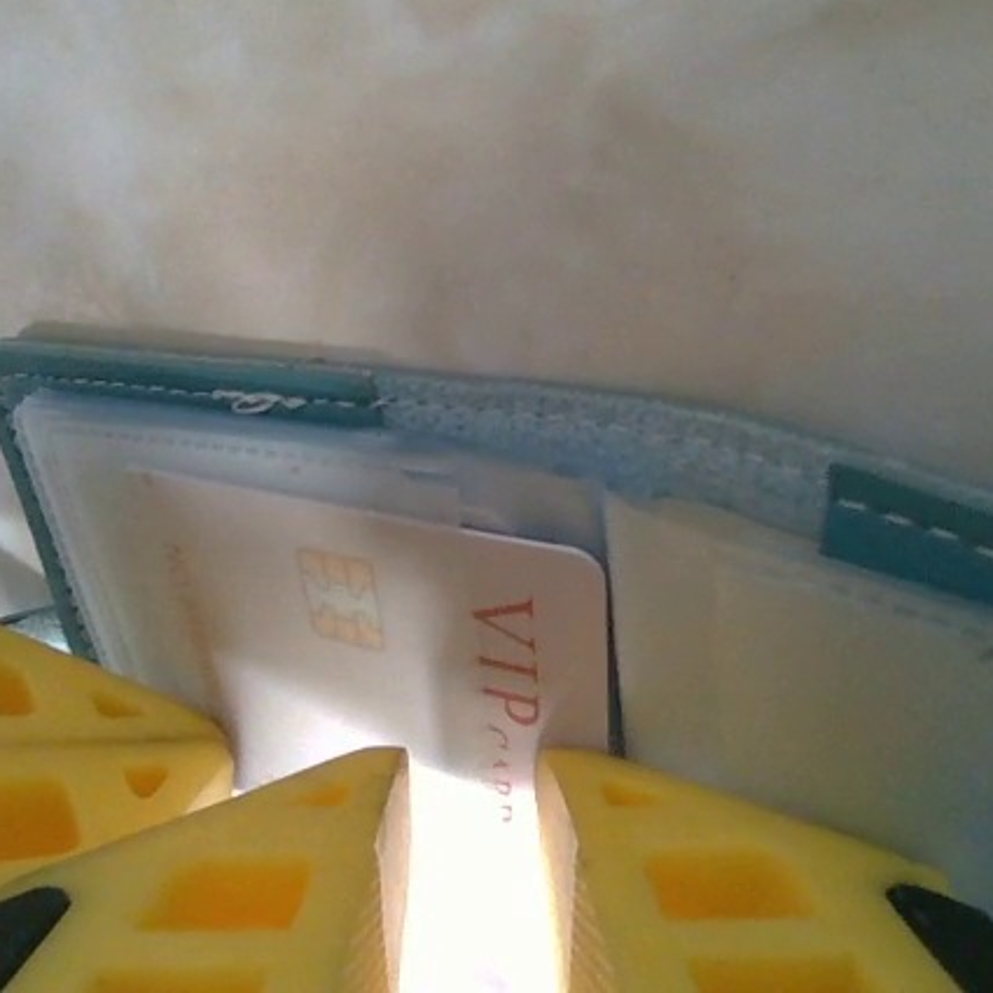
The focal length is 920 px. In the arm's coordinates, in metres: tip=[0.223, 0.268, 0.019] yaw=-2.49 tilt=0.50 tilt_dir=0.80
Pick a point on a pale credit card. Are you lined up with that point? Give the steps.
Pale credit card: at (351, 629)
Spot straight below the gripper: (492, 771)
Gap right in the image ~ -0.016 m
Gap up in the image ~ 0.012 m
Image right, in the arm's axes = (cos(yaw), sin(yaw)) = (cos(-2.49), sin(-2.49)) = (-0.795, -0.606)
Image up, in the arm's axes = (-sin(yaw), cos(yaw)) = (0.606, -0.795)
Move = gap right * image right + gap up * image up = -0.016 * (-0.795, -0.606) + 0.012 * (0.606, -0.795) = (0.020, 0.000) m
New position = tip + move = (0.223, 0.268) + (0.020, 0.000) = (0.243, 0.268) m
Distance to move = sqrt(0.020**2 + 0.000**2) = 0.02000 m
Lined up (within 0.02 m)? 0.02000 >= 0.02, so no
